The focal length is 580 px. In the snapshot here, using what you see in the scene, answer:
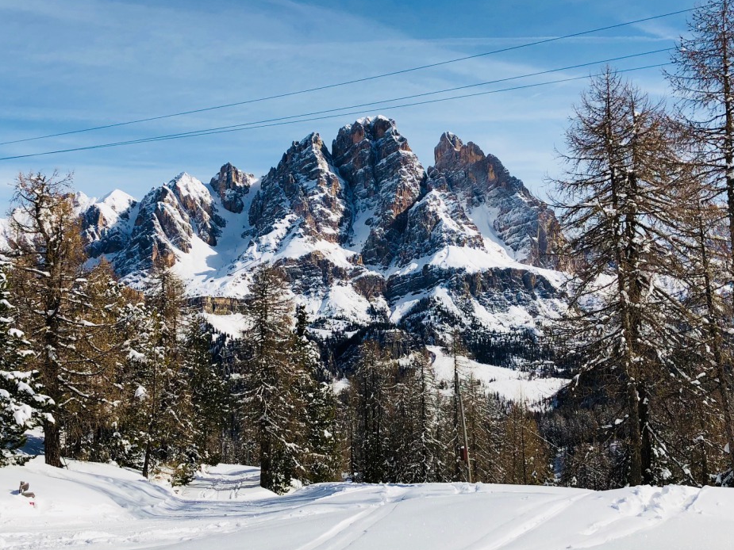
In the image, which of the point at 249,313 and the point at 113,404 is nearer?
the point at 113,404

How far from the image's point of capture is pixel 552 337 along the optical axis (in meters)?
14.6

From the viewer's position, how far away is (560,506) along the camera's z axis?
27.7 feet

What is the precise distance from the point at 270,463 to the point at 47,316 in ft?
45.4

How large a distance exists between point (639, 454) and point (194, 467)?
26.2 m

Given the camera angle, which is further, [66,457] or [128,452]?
[128,452]

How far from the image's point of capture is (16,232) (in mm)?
18872

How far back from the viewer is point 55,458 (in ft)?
65.4

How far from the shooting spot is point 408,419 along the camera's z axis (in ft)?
143

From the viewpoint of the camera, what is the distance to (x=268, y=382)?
90.9 feet

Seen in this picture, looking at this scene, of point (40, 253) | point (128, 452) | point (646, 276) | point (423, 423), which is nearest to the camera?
point (646, 276)

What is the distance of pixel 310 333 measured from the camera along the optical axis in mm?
43065

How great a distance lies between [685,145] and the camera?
1319 cm

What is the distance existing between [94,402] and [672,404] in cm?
1783

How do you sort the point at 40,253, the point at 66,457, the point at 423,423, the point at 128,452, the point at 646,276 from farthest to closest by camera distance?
1. the point at 423,423
2. the point at 128,452
3. the point at 66,457
4. the point at 40,253
5. the point at 646,276

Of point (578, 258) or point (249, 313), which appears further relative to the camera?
point (249, 313)

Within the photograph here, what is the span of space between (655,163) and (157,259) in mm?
25963

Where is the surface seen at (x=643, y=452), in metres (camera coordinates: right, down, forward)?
(6.62, 4.22, 14.55)

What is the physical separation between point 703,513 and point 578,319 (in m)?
7.01

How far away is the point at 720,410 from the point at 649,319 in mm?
2900

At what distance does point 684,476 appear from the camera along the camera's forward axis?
20282 mm

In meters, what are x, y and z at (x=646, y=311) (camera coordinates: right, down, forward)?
(6.43, 0.81, 13.81)

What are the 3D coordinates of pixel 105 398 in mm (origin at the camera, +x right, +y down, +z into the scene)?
(-8980, 4213, 20030)
